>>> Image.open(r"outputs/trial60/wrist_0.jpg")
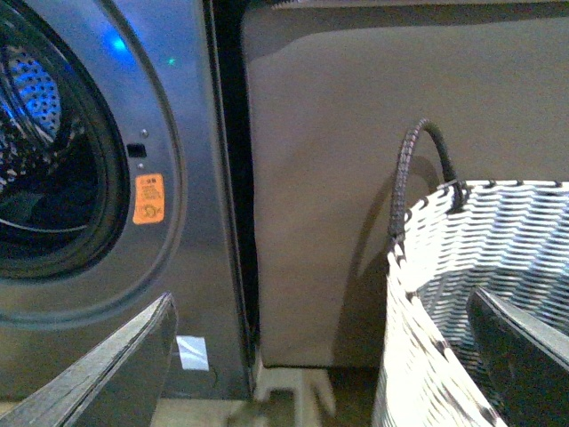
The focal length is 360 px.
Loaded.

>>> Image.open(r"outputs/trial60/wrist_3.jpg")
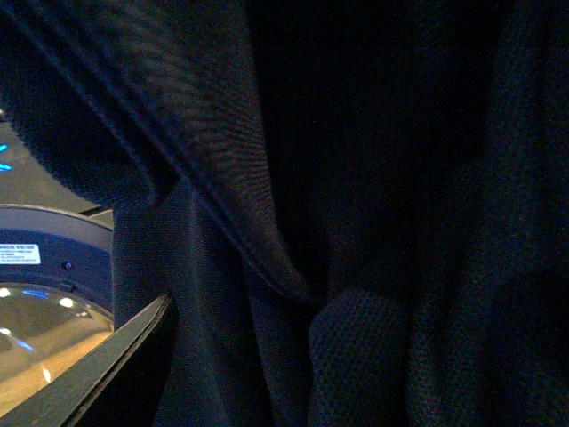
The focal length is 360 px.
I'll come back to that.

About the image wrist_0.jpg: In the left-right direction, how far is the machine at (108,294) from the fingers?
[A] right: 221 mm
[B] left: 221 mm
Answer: B
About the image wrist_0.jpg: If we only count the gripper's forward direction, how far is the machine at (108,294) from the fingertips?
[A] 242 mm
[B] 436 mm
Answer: A
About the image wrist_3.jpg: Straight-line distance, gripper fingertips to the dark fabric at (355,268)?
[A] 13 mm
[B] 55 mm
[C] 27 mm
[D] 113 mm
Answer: C
